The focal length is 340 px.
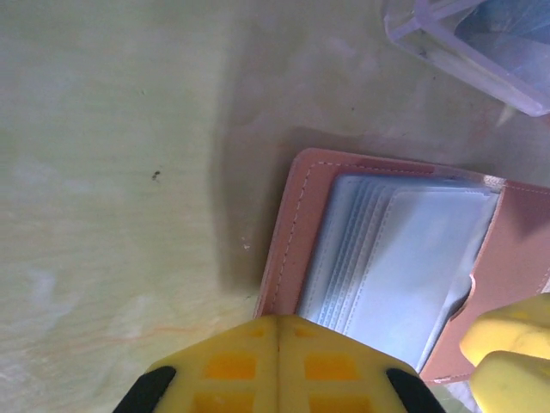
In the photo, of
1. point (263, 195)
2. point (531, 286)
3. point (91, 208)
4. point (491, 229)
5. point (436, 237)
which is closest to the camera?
point (91, 208)

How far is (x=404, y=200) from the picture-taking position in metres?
0.089

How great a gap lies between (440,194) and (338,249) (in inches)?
1.36

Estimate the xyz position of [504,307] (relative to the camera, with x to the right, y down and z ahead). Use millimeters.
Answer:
(77, 34, 112)

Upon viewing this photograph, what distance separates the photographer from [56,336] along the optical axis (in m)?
0.067

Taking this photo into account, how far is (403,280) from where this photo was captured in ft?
0.341

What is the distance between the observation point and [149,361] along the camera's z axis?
0.082m

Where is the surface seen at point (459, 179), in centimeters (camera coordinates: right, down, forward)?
(6.4, -0.9, 11.6)

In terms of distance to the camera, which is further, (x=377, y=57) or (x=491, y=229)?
(x=491, y=229)

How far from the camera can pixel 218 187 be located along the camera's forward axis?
0.074 meters

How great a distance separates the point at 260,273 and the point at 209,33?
5.8 cm

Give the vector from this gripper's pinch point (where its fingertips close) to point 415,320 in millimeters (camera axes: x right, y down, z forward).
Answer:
(48, 10, 23)

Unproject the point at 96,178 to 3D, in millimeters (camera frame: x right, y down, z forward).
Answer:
(-32, -5, 60)

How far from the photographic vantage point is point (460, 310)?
0.144 metres

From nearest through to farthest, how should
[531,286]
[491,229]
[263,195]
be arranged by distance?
[263,195], [491,229], [531,286]

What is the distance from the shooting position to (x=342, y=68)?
0.080 m

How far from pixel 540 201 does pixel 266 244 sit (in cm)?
12.9

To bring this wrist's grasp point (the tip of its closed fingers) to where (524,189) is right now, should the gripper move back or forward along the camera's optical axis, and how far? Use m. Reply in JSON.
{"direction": "forward", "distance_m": 0.039}

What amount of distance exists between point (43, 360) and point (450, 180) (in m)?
0.120

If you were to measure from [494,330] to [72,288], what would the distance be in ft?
0.394

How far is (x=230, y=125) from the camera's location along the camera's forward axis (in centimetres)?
7.0

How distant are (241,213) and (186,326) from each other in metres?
0.032

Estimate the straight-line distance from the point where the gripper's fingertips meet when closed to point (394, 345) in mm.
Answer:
50

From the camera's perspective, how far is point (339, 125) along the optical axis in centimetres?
8.6

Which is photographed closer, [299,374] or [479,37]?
[299,374]

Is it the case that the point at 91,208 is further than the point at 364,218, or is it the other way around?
the point at 364,218

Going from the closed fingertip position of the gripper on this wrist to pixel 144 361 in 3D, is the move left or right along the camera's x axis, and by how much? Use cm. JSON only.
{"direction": "left", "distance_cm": 3.3}
